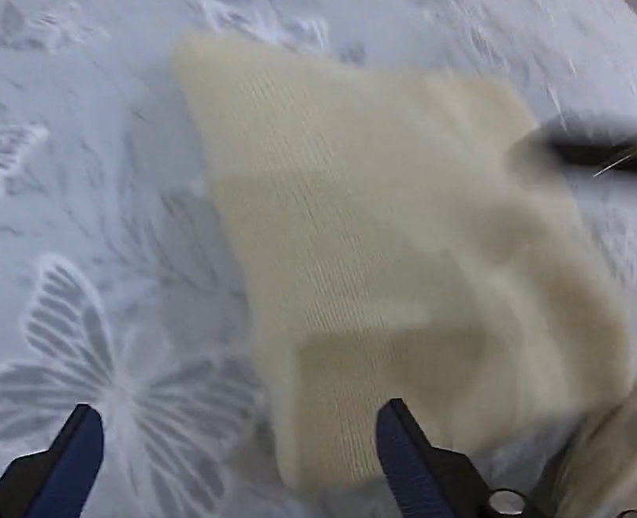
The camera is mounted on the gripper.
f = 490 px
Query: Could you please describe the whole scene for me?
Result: A piece of cream-coloured, finely ribbed fabric lies on a pale grey-white surface decorated with butterfly designs. Two dark gripper fingers reach in from the bottom edge, and a blurry black object is visible at the right. Soft shadows fall across the fabric.
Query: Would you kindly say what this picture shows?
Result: It shows a close view of a cream-coloured ribbed cloth item lying on a pale patterned covering, with a gripper's dark fingers in the foreground.
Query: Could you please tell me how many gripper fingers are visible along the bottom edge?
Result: Two gripper fingers
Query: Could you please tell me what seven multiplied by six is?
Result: Seven multiplied by six is forty-two.
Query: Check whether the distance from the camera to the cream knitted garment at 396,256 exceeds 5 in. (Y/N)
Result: Y
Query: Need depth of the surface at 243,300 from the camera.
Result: 10.8 in
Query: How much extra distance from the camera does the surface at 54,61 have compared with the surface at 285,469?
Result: 4.4 in
